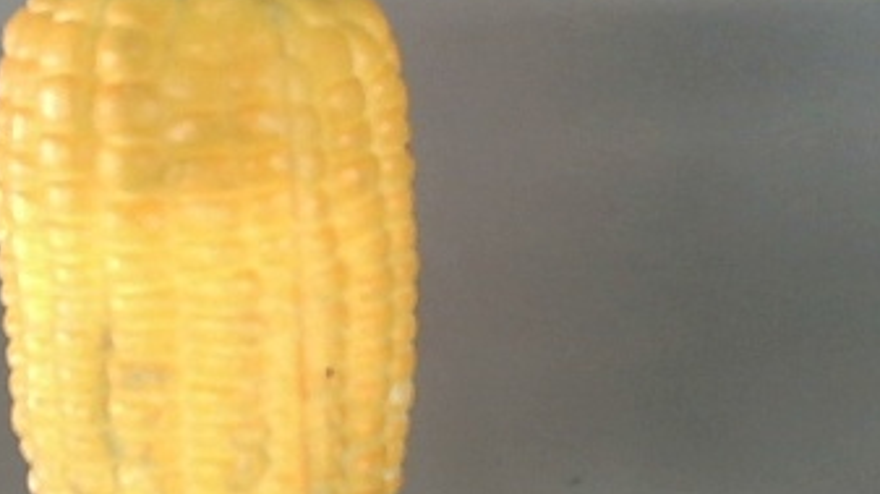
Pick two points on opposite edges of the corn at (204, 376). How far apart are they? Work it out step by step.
Physical span ≈ 4.6 cm
Endpoints: (10, 387), (412, 366)
Apparent span = √((412 - 10)² + (387 - 366)²) = 403 px
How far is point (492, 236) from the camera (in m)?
0.334
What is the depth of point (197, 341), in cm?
10.6
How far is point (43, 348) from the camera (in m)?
0.110
